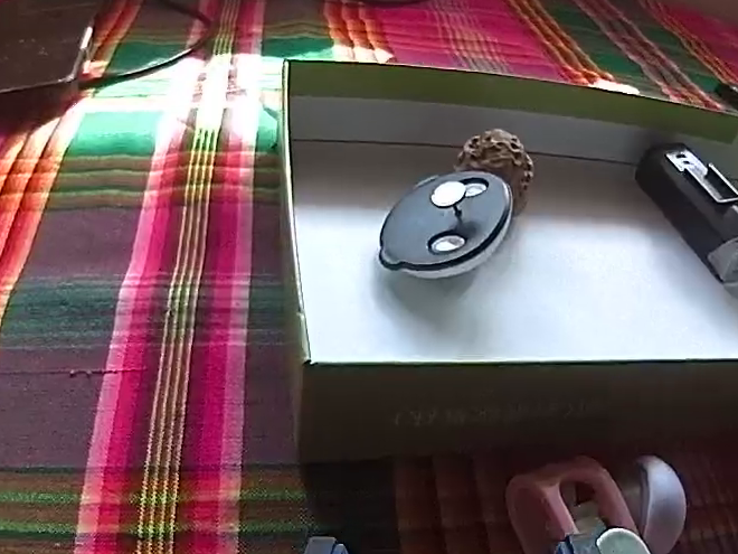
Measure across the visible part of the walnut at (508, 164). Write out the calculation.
Actual size ≈ 2.6 cm
Edges: (468, 139), (533, 179)
Size in the image = √((533 − 468)² + (179 − 139)²) = 76 px
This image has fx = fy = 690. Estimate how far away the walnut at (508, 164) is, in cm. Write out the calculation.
Distance from the camera = focal length × actual size ÷ size in the image = 690 × 2.6 ÷ 76 = 23.6 cm
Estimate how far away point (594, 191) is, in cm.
26.4
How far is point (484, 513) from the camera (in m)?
0.164
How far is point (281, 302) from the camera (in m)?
0.196
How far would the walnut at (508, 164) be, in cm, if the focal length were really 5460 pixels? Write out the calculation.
Distance from the camera = focal length × actual size ÷ size in the image = 5460 × 2.6 ÷ 76 = 186.8 cm
